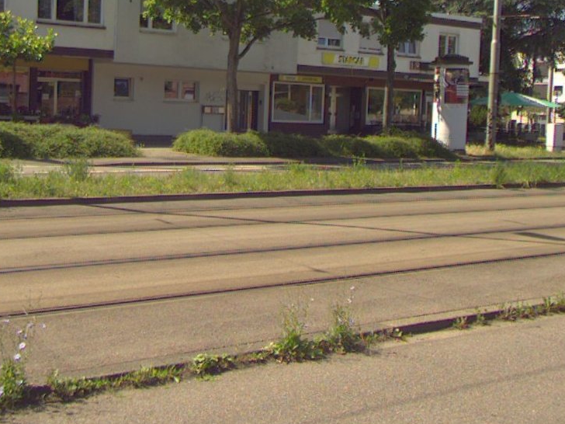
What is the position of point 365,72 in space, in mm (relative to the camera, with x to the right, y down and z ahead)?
(4501, -7497, 43744)

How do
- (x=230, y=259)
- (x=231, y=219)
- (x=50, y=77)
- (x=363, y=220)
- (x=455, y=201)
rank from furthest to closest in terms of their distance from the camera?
(x=50, y=77) > (x=455, y=201) > (x=363, y=220) > (x=231, y=219) > (x=230, y=259)

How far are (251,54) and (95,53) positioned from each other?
7.65 metres

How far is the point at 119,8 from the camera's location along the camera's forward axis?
30.7 meters

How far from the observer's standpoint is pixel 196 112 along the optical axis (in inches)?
1432

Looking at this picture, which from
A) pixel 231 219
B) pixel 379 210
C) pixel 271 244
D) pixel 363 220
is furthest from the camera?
pixel 379 210

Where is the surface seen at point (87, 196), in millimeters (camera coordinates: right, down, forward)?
(-3056, -215, 11728)

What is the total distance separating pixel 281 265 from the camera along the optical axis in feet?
26.1

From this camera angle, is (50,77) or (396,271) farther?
(50,77)

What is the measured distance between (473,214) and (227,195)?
3.86 meters

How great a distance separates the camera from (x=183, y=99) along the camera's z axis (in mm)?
35721

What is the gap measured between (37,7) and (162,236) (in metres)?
23.1

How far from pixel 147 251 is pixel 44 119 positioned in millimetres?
19913

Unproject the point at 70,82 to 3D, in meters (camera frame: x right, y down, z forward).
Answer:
(-9.50, -5.52, 33.07)

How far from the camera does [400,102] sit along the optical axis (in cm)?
5486

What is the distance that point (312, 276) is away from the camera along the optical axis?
7.49 meters

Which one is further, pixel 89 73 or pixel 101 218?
pixel 89 73

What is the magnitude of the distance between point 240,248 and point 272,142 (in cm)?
1884

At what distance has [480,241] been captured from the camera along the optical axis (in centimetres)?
1026

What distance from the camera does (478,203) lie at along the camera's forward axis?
14564mm

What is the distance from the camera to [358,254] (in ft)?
28.9

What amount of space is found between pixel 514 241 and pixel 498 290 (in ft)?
10.3

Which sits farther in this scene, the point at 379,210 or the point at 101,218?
the point at 379,210
